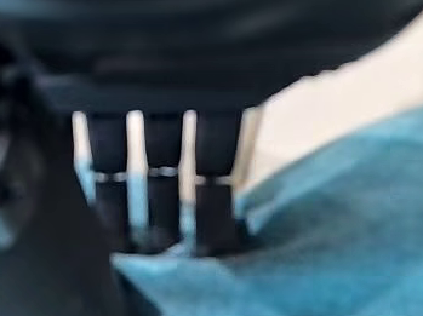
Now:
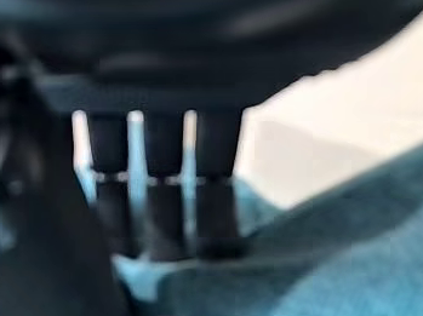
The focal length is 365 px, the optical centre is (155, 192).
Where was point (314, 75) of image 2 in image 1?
on the gripper
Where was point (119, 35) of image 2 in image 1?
on the gripper
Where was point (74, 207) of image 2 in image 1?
on the gripper
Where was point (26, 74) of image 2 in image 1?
on the gripper
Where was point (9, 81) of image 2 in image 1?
on the gripper
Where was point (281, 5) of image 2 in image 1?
on the gripper
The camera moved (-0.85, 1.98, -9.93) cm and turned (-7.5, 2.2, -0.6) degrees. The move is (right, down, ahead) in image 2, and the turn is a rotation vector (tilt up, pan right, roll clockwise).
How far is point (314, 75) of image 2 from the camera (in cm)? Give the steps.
Match in image 1: it moves with the camera, so can't triangulate
Estimated depth ≈ 6.3 cm
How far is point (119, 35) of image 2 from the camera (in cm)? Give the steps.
Match in image 1: it moves with the camera, so can't triangulate
Estimated depth ≈ 5.2 cm
